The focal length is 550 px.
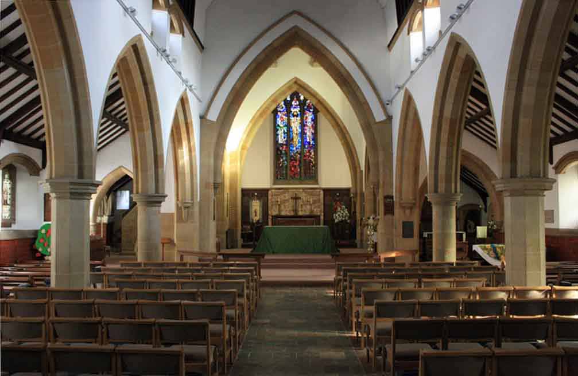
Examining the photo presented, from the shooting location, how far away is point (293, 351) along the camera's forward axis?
6.77 meters

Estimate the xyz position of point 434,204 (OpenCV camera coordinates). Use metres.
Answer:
(3.48, 0.39, 13.06)

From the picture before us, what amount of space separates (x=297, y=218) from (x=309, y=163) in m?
2.97

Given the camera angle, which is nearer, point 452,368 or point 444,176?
point 452,368

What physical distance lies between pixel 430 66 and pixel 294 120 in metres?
14.7

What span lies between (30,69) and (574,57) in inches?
452

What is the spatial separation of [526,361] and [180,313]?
333cm

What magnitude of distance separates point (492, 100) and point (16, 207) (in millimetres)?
16234

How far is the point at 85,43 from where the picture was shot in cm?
839

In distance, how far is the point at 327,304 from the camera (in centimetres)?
1070

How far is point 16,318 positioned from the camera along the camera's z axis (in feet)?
15.5

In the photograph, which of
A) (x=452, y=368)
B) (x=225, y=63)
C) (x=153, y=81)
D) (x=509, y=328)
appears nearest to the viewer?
(x=452, y=368)

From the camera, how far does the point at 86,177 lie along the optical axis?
332 inches

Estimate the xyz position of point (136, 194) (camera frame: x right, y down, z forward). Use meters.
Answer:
(-3.58, 0.14, 12.81)

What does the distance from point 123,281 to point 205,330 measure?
344 centimetres

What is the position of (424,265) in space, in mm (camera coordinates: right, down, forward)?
(2701, 1539, 10906)

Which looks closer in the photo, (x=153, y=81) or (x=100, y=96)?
(x=100, y=96)

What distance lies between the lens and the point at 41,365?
3.68 metres

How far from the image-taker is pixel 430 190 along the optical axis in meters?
13.2

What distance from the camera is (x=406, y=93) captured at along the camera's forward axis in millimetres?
15984

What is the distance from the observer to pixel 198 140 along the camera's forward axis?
59.8 feet

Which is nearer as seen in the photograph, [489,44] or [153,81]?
[489,44]

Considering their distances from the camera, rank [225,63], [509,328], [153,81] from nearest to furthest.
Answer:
[509,328], [153,81], [225,63]
